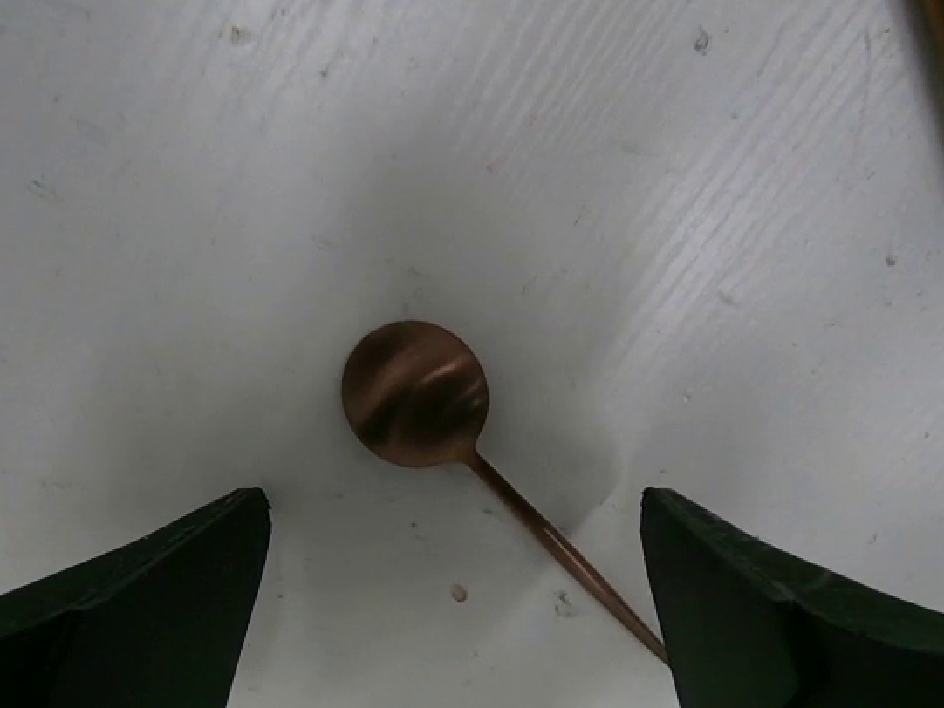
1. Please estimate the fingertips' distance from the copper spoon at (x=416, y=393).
roughly 0.026 meters
